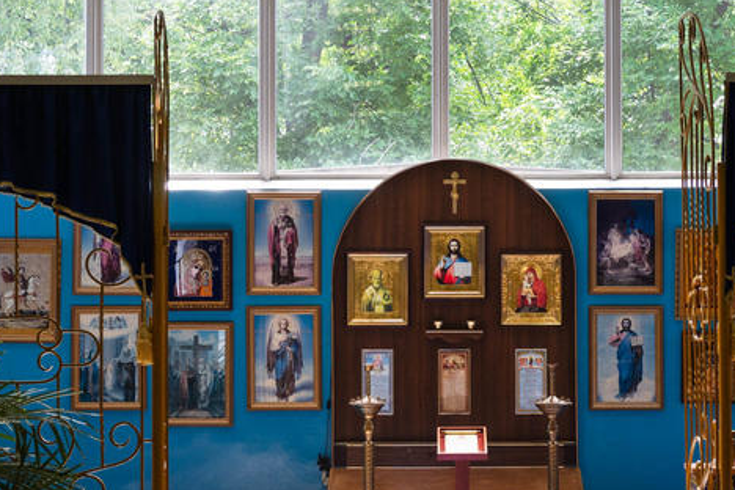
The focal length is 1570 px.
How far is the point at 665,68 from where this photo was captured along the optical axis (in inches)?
429

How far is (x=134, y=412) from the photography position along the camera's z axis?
34.9 ft

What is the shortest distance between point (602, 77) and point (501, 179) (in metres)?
1.08

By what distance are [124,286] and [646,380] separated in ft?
11.7

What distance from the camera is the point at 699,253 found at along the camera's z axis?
751 cm

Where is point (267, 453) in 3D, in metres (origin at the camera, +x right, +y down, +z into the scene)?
(-0.67, 1.40, 10.61)

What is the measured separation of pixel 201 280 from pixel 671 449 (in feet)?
11.1

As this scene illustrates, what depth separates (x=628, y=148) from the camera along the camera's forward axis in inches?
426

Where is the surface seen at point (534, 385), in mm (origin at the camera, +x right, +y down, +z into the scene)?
(1123, 944, 10482)

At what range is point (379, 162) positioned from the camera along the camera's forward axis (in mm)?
10881

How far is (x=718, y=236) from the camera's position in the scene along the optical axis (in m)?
6.89

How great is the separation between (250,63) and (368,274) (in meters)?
1.73

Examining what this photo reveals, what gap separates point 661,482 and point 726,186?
4.06m

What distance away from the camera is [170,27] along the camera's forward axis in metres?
11.0

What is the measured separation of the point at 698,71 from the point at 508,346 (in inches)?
87.4

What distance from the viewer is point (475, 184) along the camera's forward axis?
1056cm

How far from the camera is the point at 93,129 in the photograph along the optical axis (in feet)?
23.3

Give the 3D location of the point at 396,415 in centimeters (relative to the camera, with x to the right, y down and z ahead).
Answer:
(20, 114, 1052)
